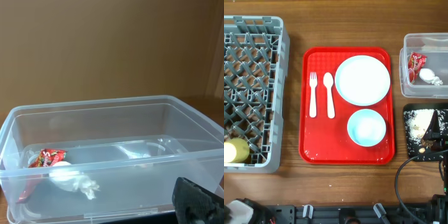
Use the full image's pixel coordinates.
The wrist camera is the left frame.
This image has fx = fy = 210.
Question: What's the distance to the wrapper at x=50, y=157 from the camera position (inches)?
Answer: 15 inches, roughly.

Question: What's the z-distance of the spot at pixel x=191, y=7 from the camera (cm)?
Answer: Estimated at 60 centimeters.

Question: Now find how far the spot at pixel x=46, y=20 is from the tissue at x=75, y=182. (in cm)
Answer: I get 43 centimeters.

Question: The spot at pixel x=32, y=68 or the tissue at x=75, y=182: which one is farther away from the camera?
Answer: The spot at pixel x=32, y=68 is more distant.

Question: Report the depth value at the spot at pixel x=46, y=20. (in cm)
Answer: The depth is 50 centimeters.

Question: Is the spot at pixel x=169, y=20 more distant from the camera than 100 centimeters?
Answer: no

